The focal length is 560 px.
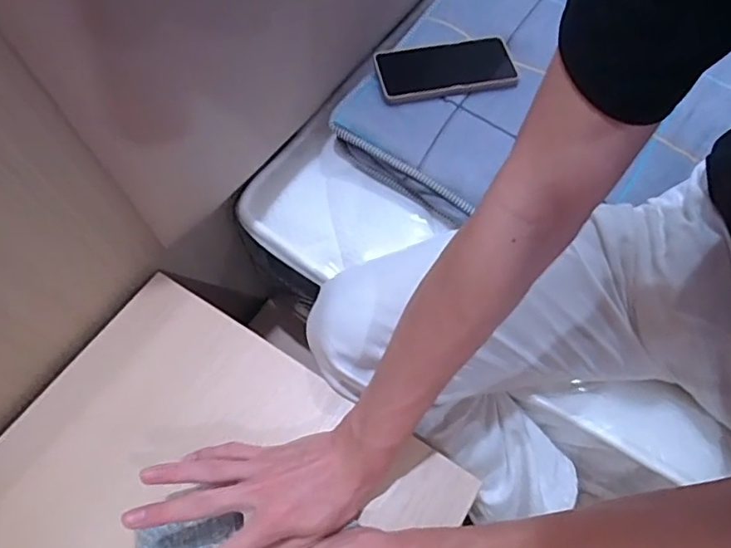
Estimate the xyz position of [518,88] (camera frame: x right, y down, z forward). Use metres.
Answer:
(0.184, -0.223, 0.656)

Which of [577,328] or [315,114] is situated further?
[315,114]

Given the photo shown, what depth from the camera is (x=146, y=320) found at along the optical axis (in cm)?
59.6

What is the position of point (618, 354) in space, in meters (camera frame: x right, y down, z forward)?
(0.236, 0.075, 0.504)

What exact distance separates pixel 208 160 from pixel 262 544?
1.135ft

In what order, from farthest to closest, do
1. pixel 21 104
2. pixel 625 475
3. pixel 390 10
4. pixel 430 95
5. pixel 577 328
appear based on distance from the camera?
pixel 390 10 → pixel 430 95 → pixel 625 475 → pixel 577 328 → pixel 21 104

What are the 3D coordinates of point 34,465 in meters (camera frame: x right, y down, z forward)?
(-0.296, 0.172, 0.522)

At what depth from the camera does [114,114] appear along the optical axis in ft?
1.490

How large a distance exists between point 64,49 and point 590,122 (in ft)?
1.169

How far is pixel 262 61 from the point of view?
0.547 meters

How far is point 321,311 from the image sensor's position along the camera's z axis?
1.772 ft

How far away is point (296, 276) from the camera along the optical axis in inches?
25.36

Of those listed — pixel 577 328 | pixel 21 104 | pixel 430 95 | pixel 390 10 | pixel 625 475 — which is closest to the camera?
pixel 21 104

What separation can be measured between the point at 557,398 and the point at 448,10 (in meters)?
0.501

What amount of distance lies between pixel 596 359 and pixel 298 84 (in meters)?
0.427

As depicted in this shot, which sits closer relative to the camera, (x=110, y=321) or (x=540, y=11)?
(x=110, y=321)

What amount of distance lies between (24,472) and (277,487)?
0.242 m

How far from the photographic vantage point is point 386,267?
1.710 feet

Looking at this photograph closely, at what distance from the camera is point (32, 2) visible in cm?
38.4

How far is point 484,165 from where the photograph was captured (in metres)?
0.605

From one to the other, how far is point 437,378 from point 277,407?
0.646 feet

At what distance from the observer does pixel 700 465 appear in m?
0.497

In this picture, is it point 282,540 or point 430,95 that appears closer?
point 282,540
